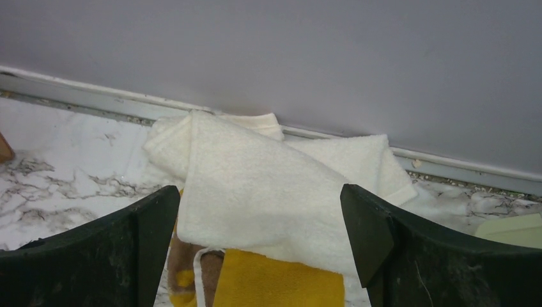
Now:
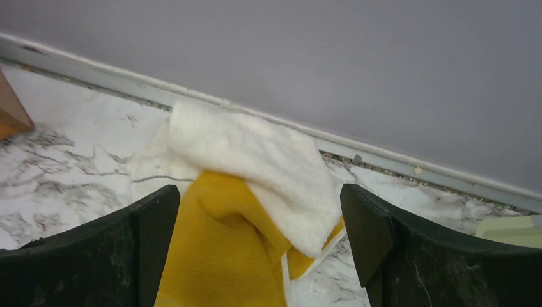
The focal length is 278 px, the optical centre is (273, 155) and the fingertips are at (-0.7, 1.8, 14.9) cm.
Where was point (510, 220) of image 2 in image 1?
[515, 220]
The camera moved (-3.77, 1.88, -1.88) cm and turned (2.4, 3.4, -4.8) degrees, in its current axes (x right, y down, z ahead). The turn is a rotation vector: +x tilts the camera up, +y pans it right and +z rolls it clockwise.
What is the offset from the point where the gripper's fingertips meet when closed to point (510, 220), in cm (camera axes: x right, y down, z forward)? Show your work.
Match in image 1: (515, 220)
Lens distortion: small
With the camera's turn undone = (515, 220) rotated by (-2.4, -3.4, 4.8) degrees = (484, 248)
Shift in y = 248 - 220 = 28 px
Pixels from centre = 248 - 155 = 93 px
Depth = (focal length * move down - pixels from centre * move ahead) / shift = (278 * 1.88 - 93 * (-1.88)) / 28 = (522.64 - (-174.84)) / 28 = 697.48 / 28 = 24.9 cm
Right of the camera ≈ 21.6 cm
Down from the camera ≈ 6.0 cm
Offset = (right, down, depth) - fingertips = (21.6, 6.0, 24.9) - (-0.7, 1.8, 14.9) = (22.3, 4.2, 10.0) cm
Would closing now pinch that exact spot? no
